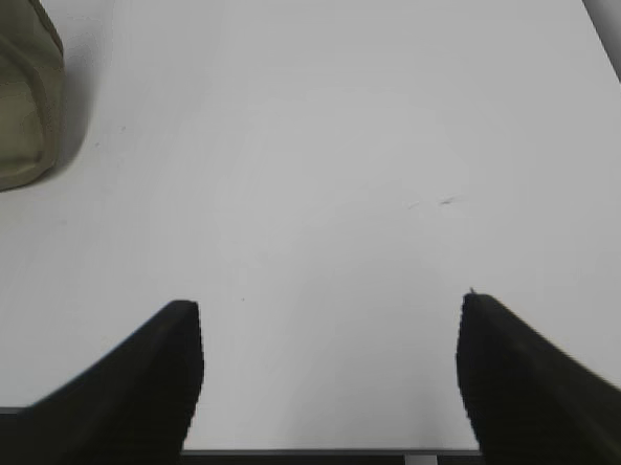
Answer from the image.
Question: Is the bag at (31, 46) less than 20 cm from where the fingers end? Write 1 for yes and 0 for no.
Answer: 0

